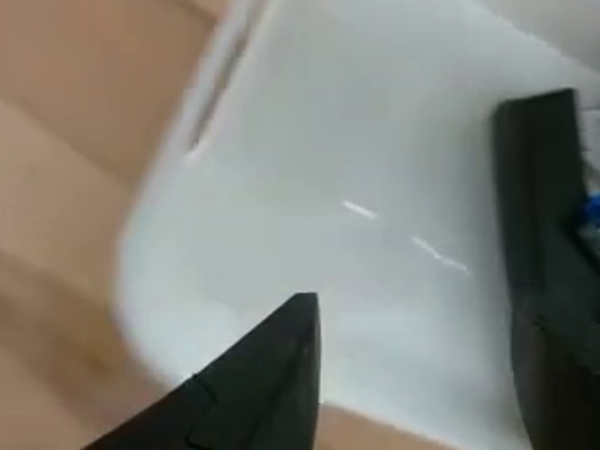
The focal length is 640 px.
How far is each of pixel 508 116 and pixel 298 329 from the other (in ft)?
0.45

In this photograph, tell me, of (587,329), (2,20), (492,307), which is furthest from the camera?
(492,307)

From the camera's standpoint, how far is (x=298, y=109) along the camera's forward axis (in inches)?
7.92

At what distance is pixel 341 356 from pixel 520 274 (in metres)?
0.06

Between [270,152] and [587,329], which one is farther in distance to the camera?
[270,152]

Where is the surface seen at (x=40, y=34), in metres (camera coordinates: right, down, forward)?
(-0.074, -0.055, 0.192)

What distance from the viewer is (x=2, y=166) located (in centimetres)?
19.2

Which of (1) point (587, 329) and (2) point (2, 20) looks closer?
(1) point (587, 329)

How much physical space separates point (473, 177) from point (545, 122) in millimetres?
33

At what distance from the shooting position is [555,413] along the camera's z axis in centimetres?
8.5

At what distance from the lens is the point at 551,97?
18.4 cm

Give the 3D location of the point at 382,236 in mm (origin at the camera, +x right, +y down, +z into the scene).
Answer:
(27, 4, 206)

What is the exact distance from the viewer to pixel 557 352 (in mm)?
83

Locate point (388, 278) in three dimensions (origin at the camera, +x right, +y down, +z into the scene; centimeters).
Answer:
(2.9, 1.7, 20.6)

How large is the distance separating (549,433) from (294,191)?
127 mm

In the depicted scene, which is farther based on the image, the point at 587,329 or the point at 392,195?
the point at 392,195

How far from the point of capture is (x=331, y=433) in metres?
0.20

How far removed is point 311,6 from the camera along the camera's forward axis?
201 millimetres

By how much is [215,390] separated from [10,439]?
14.7cm

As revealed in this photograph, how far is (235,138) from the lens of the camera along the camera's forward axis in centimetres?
19.9

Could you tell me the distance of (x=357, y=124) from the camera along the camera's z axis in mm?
204

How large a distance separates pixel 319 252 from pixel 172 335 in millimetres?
51

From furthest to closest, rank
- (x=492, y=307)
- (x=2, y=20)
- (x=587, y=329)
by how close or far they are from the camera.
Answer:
(x=492, y=307) → (x=2, y=20) → (x=587, y=329)
